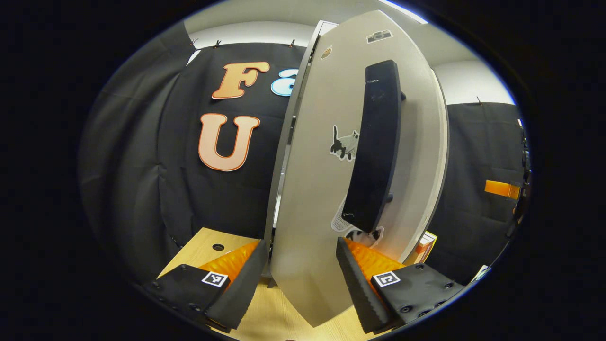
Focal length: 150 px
1. What's the camera depth reading for the spot at 266,92 in mm? Leave out the unit.
645
2. Which has the larger distance to the camera, the spot at 301,148 or the spot at 249,196?
spot at 249,196
3. Which is at a greater distance from the camera, the spot at 282,150 or the spot at 251,98?
spot at 251,98
4. How far apart are the spot at 249,196 and the spot at 282,150 in real space, point to point in mm? Leave out the unit.
485
